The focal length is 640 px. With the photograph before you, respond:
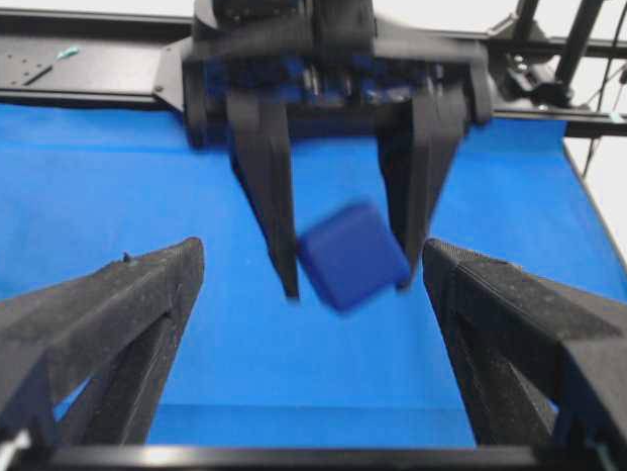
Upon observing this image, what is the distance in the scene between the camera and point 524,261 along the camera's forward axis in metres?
0.532

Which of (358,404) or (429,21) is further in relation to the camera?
(429,21)

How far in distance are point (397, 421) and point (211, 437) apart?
0.120 metres

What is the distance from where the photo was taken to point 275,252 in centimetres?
22.7

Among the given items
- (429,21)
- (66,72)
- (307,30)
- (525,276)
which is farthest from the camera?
(429,21)

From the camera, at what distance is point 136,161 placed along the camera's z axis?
1.894 ft

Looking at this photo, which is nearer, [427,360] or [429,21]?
[427,360]

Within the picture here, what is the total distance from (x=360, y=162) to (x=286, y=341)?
215mm

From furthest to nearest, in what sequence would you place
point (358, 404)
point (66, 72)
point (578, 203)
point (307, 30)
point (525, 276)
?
point (66, 72)
point (578, 203)
point (358, 404)
point (307, 30)
point (525, 276)

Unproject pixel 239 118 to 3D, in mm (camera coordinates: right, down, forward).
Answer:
(-26, -41, 228)

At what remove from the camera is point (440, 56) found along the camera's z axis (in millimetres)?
235

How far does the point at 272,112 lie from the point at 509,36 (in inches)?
24.35

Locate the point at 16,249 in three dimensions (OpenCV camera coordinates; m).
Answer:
(-0.231, 0.011, 0.496)

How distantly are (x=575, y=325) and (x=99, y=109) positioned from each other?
58.8 cm

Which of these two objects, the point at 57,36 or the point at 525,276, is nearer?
the point at 525,276

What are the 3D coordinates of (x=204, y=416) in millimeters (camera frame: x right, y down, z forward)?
(-70, 116, 409)

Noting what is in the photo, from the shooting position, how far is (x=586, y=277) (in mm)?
524

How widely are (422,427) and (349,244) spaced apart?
24.9 centimetres

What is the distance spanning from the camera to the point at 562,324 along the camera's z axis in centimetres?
10.0

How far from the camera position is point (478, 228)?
55.5cm

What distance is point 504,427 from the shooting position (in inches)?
4.88

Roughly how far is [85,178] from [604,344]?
1.731 feet

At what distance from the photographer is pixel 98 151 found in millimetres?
584
